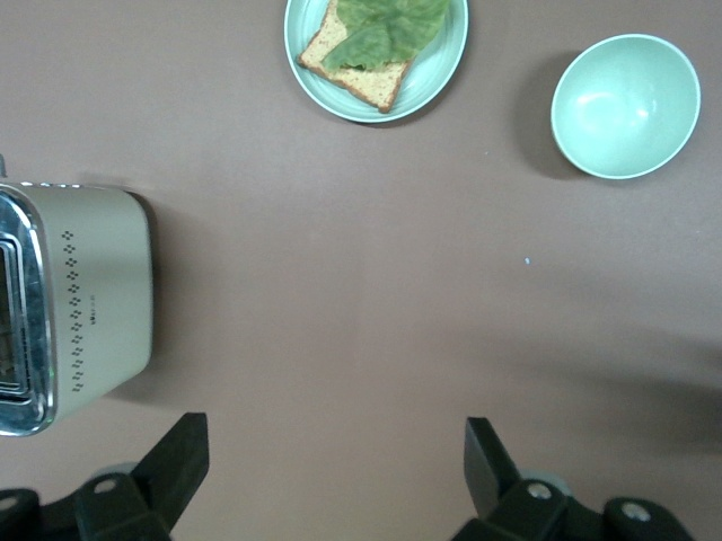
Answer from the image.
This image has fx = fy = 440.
Prompt: Quick check: how far is the point at (344, 390) from the point at (702, 100)? Give it in cm. Roughly is fine. Digits only.
Response: 52

Prompt: When you look at this picture and think about how far things are from the camera, which would you say is nearer, the point at (470, 457) or the point at (417, 366)?
Response: point at (470, 457)

Prompt: What's the camera's distance to the point at (344, 390)? Give it in cm. Roughly is fine. Digits only.
Response: 56

Prompt: Would you say the point at (265, 45) sits under 38 centimeters away from the camera?
Response: Nope

Prompt: Please compute the straight-line distance between the point at (548, 240) and the point at (417, 366). Give it in cm. Roughly is fine. Digits only.
Response: 22

